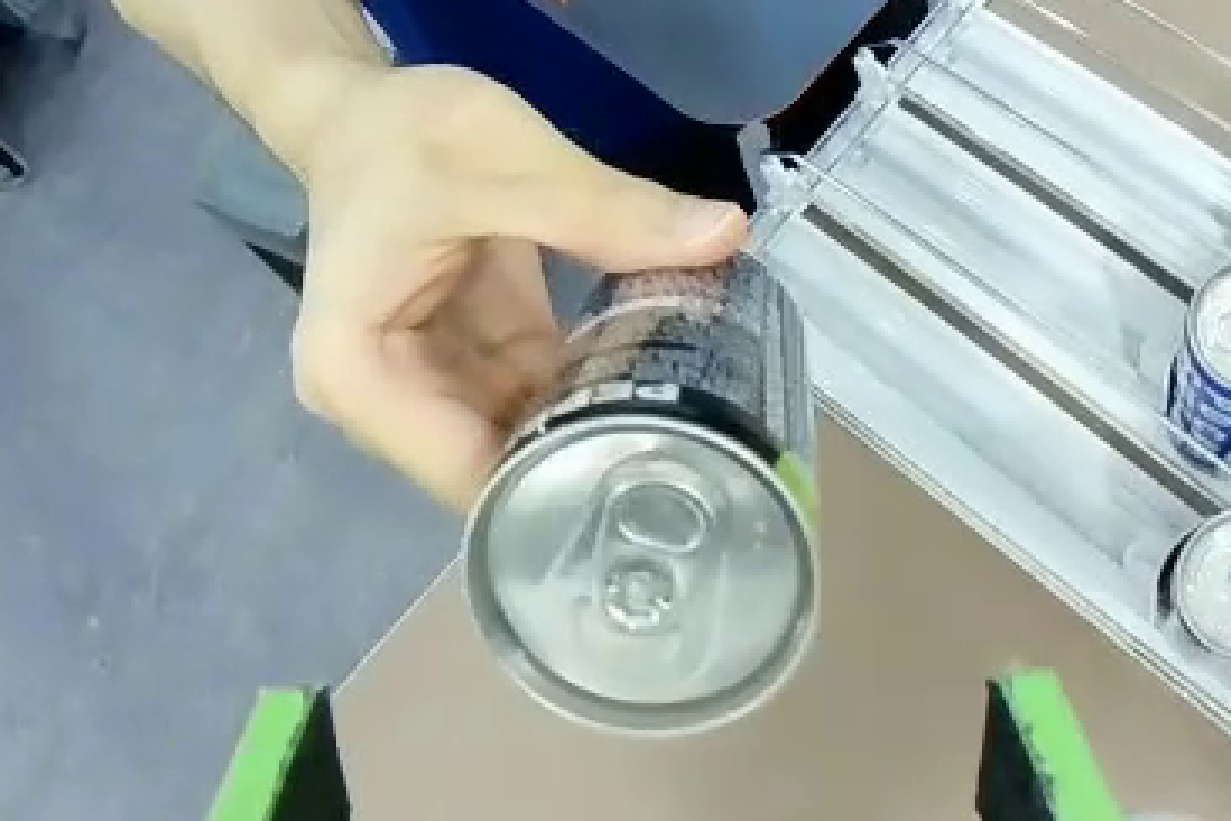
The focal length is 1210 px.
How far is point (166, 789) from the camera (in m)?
1.614
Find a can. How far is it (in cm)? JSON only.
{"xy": [640, 533], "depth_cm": 16.7}
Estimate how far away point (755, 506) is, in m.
0.165
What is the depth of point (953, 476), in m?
0.544
